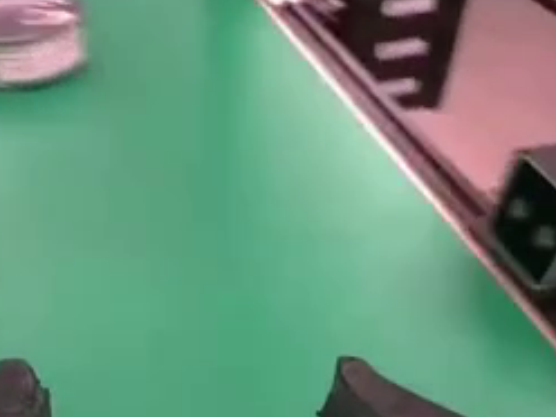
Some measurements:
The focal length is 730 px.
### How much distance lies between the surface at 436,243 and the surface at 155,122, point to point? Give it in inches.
The distance is about 6.8 in.

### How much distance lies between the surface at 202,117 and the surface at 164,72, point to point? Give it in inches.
The distance is about 2.5 in.

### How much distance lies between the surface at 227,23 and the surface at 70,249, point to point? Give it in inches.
The distance is about 10.2 in.

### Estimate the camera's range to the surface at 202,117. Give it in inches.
Roughly 17.1 in from the viewpoint.

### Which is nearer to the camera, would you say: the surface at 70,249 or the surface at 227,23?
That would be the surface at 70,249.

